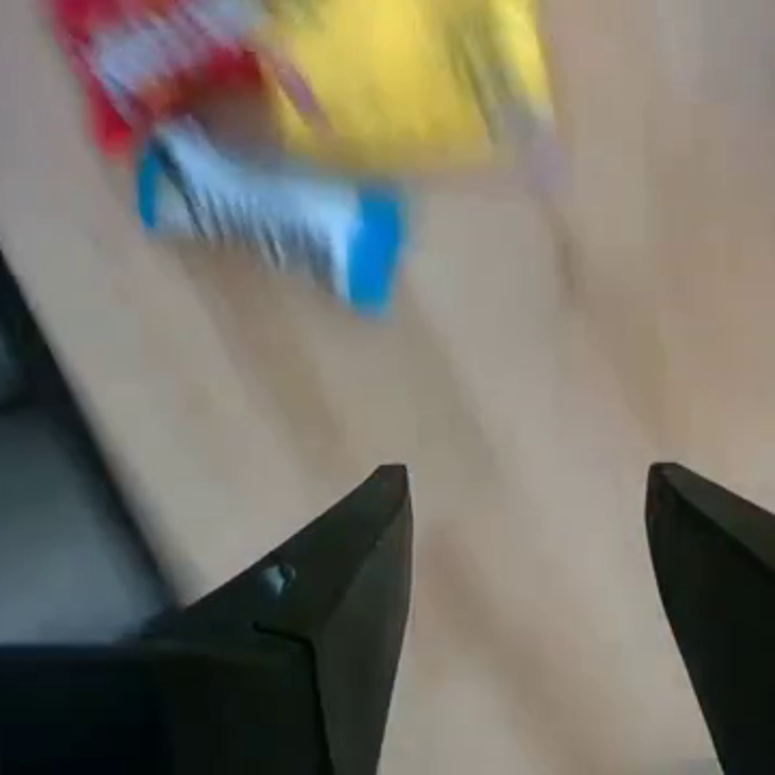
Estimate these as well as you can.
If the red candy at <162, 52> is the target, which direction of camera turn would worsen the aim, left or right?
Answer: Right
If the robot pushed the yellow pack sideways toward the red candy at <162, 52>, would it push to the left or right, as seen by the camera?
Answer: Left
